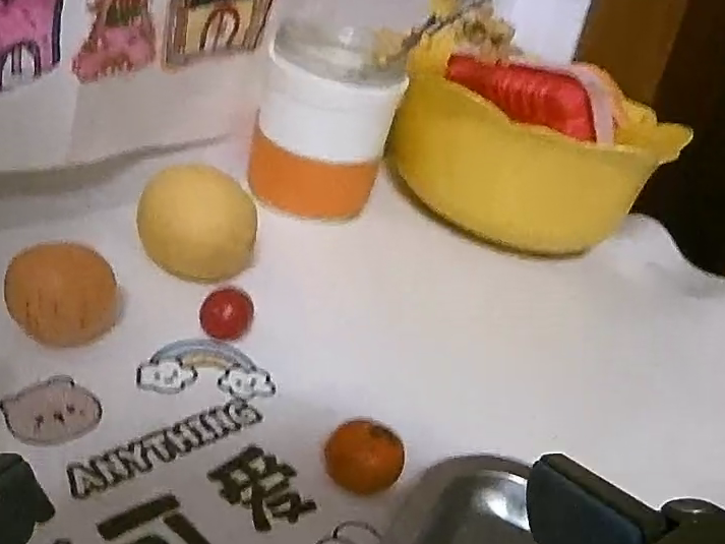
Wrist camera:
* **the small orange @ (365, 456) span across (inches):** 1.2
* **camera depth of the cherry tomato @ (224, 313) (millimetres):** 339
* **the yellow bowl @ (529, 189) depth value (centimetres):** 43.5
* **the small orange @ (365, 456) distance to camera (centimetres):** 27.6
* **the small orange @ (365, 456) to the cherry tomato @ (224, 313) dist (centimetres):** 9.8
